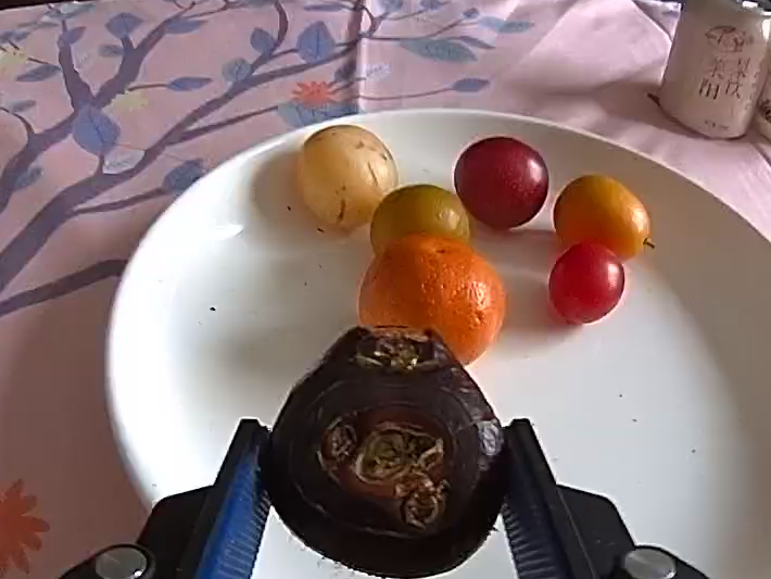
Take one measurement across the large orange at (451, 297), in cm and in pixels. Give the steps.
Physical span ≈ 4.6 cm
Edges: (369, 266), (504, 318)
Span in the image = √((504 - 369)² + (318 - 266)²) = 145 px
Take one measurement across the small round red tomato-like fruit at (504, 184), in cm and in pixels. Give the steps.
Physical span ≈ 3.9 cm
Edges: (476, 143), (529, 220)
Span in the image = √((529 - 476)² + (220 - 143)²) = 93 px
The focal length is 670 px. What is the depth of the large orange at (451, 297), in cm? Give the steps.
Depth = focal length × physical span / span in the image = 670 × 4.6 / 145 = 21.3 cm
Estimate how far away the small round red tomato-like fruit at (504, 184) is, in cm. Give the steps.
Depth = focal length × physical span / span in the image = 670 × 3.9 / 93 = 28.1 cm
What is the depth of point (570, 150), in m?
0.302
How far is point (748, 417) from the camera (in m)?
0.214
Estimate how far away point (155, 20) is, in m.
0.433
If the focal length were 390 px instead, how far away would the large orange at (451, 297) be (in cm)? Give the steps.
Depth = focal length × physical span / span in the image = 390 × 4.6 / 145 = 12.4 cm
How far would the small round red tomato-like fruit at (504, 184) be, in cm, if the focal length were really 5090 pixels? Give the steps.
Depth = focal length × physical span / span in the image = 5090 × 3.9 / 93 = 213.5 cm
